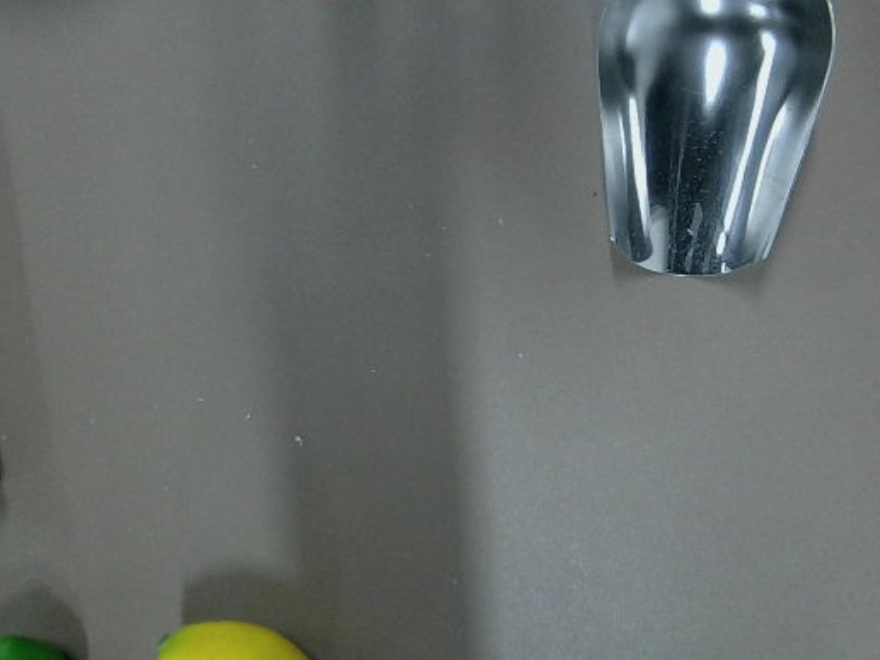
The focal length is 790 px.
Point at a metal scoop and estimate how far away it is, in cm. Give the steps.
Pixel: (718, 21)
Edge pixels: (599, 66), (829, 66)
Size in pixels = 829 − 599 = 230 px
Actual size ≈ 9.3 cm
Depth = focal length × actual size ÷ size in pixels = 790 × 9.3 ÷ 230 = 31.9 cm
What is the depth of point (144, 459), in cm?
38.0
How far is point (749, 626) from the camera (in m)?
0.36
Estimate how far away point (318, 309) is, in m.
0.37
